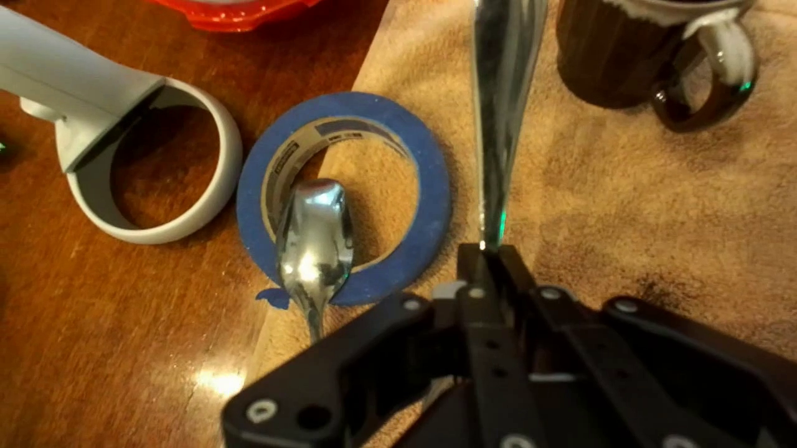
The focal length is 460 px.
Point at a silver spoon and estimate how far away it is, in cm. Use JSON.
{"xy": [314, 235], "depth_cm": 22.4}
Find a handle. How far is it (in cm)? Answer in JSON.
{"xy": [723, 39], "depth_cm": 16.0}
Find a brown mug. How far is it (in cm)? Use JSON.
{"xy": [635, 42], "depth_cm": 18.3}
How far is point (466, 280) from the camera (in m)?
0.144
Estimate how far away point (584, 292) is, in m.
0.226
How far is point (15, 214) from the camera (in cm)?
27.8
